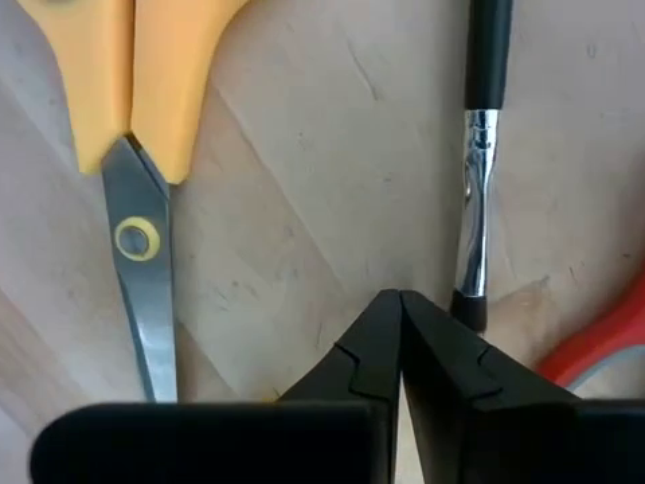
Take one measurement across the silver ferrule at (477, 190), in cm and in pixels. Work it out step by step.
Real span ≈ 4.1 cm
Endpoints: (471, 296), (482, 110)
Span in pixels = √((482 − 471)² + (296 − 110)²) = 186 px
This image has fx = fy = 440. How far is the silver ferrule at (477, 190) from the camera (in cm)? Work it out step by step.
Depth = focal length × real span ÷ span in pixels = 440 × 4.1 ÷ 186 = 9.7 cm
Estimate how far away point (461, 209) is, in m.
0.099
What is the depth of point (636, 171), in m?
0.092
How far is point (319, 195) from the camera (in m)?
0.102
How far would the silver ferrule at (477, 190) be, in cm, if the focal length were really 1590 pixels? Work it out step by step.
Depth = focal length × real span ÷ span in pixels = 1590 × 4.1 ÷ 186 = 35.0 cm
